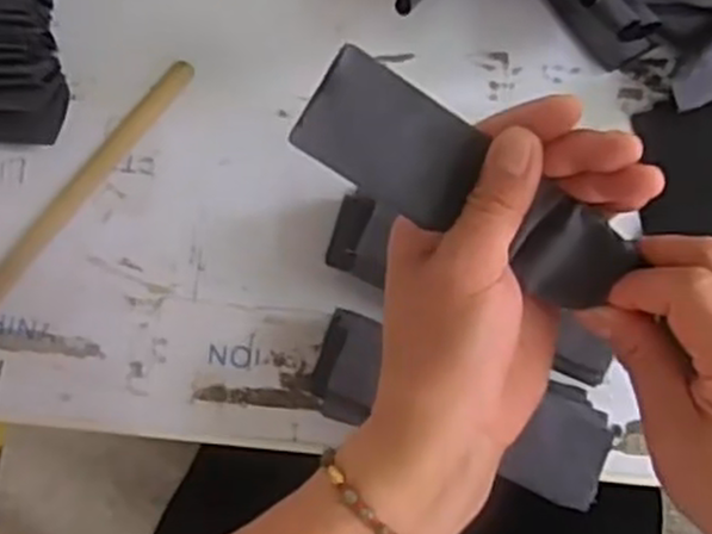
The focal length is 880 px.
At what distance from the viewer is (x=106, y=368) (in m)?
0.51

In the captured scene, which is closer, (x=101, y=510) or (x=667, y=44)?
(x=667, y=44)

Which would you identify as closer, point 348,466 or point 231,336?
point 348,466

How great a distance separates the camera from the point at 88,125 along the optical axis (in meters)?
0.54

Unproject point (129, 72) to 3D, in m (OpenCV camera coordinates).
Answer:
(-0.141, -0.121, 0.545)

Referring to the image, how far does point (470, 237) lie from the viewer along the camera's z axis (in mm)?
330

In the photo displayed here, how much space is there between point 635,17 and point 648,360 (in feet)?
0.83

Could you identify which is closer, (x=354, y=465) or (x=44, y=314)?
(x=354, y=465)

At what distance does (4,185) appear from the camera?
0.52m

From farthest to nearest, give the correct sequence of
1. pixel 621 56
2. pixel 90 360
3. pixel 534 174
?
pixel 621 56, pixel 90 360, pixel 534 174

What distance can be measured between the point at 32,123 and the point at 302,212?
0.560 ft

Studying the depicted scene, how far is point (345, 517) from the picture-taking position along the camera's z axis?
0.33 m

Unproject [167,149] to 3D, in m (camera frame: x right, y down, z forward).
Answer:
(-0.116, -0.072, 0.537)

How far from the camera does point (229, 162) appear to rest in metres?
0.54

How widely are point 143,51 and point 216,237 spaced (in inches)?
5.08

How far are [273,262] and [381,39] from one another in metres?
0.16

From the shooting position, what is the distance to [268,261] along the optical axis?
0.53 m

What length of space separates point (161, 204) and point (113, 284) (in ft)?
0.18

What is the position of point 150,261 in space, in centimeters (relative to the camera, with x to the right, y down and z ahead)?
(-12.2, -0.3, 51.9)

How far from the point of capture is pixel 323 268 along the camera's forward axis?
0.52 meters

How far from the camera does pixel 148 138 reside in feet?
1.77

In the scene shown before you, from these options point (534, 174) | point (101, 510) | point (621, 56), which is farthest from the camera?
point (101, 510)

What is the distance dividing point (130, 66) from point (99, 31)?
0.03 metres
